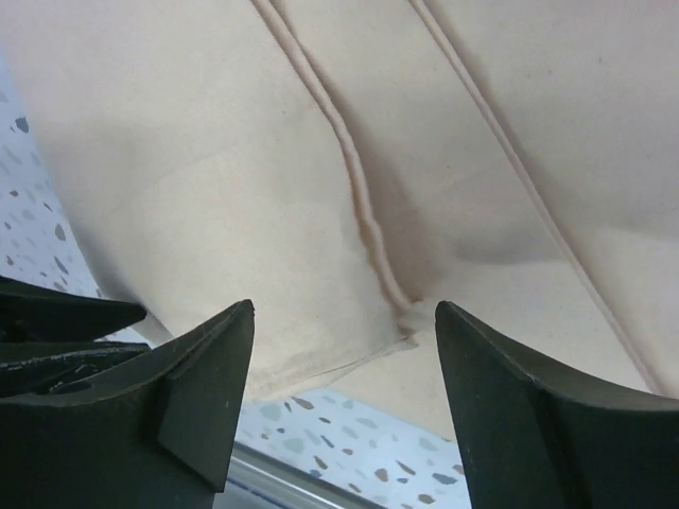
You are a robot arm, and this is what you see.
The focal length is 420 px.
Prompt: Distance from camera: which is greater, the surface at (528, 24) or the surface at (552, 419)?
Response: The surface at (528, 24)

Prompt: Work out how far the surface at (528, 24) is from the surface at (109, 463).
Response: About 16.7 cm

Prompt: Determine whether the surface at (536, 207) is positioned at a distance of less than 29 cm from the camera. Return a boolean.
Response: True

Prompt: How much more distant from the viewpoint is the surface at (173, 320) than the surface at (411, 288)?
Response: About 6.1 cm

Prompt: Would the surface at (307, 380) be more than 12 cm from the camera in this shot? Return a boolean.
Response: True

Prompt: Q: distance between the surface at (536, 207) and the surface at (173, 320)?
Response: About 22.2 cm

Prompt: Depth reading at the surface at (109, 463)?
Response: About 6.3 cm

